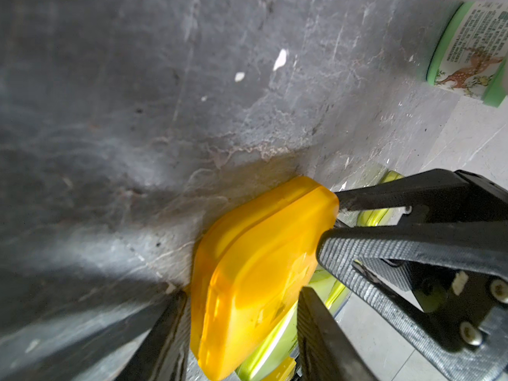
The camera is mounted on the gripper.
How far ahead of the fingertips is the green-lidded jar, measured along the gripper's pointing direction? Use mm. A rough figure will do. ~133 mm.
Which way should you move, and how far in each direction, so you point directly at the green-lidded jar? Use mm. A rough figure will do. 162 mm to the right and 64 mm up.
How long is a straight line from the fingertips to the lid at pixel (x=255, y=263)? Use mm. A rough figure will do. ~26 mm.
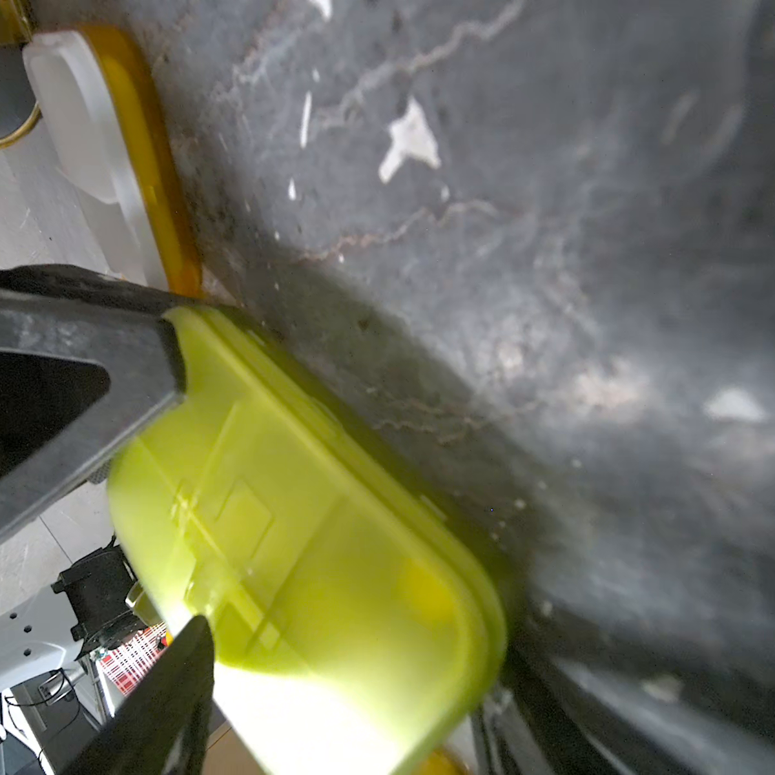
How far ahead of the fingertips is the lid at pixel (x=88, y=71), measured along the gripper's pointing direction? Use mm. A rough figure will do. ~63 mm.
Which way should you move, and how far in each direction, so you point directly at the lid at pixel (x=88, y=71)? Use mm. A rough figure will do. 64 mm to the left and 105 mm up.
